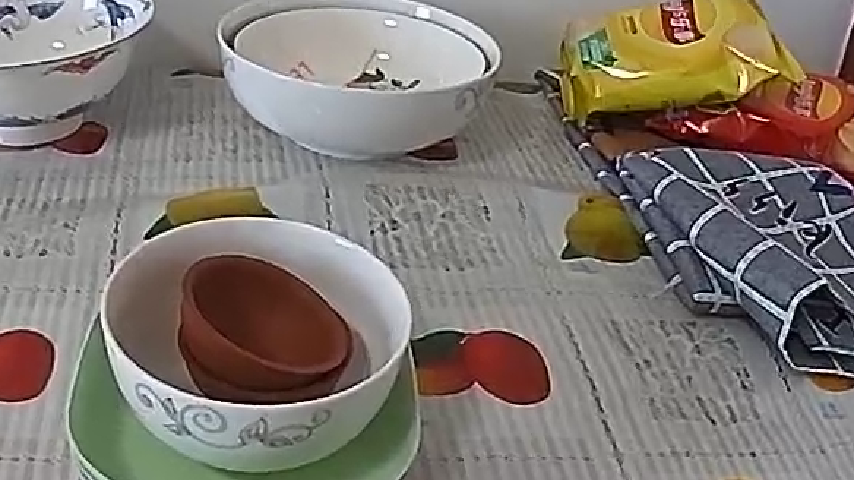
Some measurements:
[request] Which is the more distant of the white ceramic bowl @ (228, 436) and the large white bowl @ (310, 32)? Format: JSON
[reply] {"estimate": "large white bowl"}
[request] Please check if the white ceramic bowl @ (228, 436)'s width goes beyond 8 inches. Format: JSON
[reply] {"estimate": false}
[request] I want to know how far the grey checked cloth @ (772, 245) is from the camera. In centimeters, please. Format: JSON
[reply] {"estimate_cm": 44.8}
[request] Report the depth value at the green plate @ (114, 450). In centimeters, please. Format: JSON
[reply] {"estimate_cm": 34.4}
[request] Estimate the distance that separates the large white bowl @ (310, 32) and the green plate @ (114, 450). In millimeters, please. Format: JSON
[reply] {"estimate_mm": 434}
